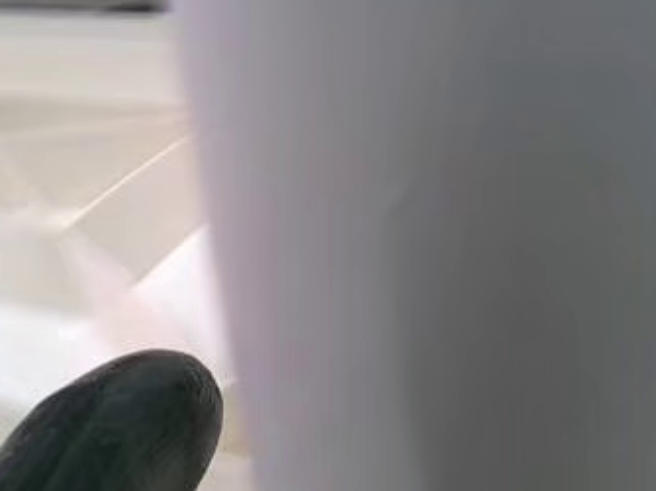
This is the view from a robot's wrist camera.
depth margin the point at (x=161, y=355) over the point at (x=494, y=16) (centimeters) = 4
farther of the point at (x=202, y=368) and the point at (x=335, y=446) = point at (x=202, y=368)
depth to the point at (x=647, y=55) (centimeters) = 6
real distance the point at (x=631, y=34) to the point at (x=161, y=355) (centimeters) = 6
